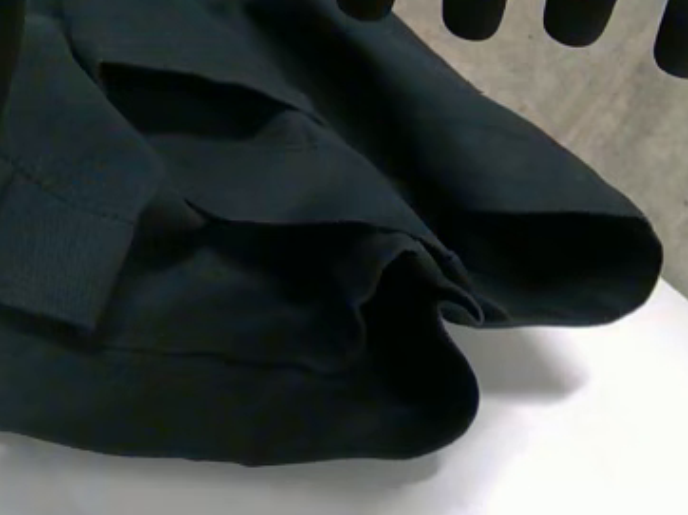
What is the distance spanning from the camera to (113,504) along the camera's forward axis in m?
0.157

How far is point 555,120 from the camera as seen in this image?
2.138ft

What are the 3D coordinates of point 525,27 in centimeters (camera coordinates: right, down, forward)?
(15.6, -19.7, 65.6)

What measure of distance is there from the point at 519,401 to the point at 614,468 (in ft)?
0.144

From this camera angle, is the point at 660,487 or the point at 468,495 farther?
the point at 660,487

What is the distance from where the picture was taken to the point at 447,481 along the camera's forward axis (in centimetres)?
22.2

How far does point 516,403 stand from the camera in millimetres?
286

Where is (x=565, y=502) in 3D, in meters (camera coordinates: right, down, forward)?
(0.074, 0.082, 0.246)

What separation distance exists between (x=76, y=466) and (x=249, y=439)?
0.149ft

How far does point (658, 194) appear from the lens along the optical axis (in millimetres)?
608

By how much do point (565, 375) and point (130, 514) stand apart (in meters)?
0.226

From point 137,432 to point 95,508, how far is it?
0.024 m

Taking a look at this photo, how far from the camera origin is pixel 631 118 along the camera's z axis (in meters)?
0.614

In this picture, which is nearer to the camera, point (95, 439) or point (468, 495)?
point (95, 439)

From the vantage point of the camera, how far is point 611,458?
0.940 feet

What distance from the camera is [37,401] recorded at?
0.166 metres
